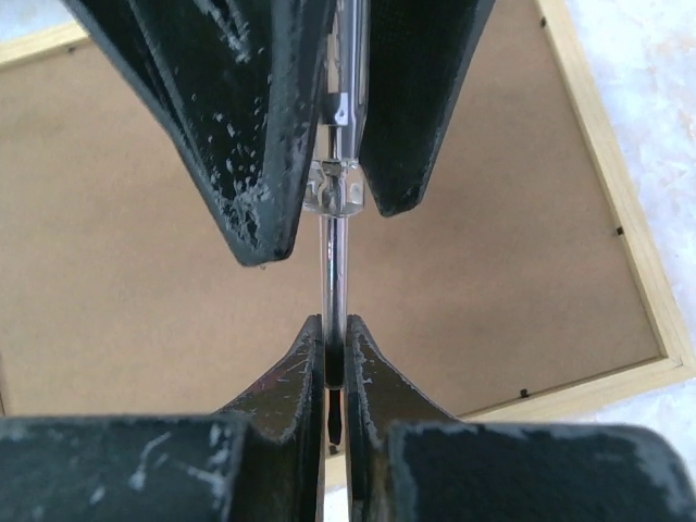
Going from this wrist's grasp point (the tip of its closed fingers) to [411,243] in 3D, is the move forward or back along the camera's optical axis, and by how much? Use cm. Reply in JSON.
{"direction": "forward", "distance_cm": 15.1}

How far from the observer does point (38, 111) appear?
32.6 cm

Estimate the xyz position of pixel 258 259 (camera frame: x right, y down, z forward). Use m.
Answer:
(-0.016, 0.000, 0.086)

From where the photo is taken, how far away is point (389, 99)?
0.364 ft

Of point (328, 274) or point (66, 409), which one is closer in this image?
point (328, 274)

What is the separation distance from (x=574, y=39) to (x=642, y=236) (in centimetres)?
13.8

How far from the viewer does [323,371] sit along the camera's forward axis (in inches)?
4.16

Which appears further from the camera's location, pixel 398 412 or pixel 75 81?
pixel 75 81

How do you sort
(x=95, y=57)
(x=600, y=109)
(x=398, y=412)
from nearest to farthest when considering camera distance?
(x=398, y=412), (x=600, y=109), (x=95, y=57)

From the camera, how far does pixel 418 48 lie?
103 millimetres

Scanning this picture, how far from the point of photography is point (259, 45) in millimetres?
66

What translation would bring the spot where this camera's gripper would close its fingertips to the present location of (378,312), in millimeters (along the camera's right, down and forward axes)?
(23, 11, 148)

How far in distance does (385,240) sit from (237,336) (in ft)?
0.369

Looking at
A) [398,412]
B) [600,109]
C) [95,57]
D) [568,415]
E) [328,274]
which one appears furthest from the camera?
[95,57]

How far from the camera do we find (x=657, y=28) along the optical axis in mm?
311

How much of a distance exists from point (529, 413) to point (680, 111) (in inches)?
8.70

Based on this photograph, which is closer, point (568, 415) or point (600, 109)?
point (568, 415)

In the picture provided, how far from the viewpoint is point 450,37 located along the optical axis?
0.323 feet

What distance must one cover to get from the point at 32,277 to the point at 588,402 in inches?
14.58

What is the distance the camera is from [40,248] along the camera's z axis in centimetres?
31.7

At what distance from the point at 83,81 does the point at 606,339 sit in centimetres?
38.8

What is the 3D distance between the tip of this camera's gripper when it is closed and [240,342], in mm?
167

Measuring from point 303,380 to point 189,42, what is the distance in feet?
0.209

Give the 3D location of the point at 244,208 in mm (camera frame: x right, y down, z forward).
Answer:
(-18, -9, 82)

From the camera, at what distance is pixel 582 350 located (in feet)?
0.949

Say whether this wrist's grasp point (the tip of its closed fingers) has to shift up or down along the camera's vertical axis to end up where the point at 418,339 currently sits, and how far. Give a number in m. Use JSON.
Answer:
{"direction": "down", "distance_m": 0.028}

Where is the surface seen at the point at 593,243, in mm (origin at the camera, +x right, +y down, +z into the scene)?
(156, -11, 296)
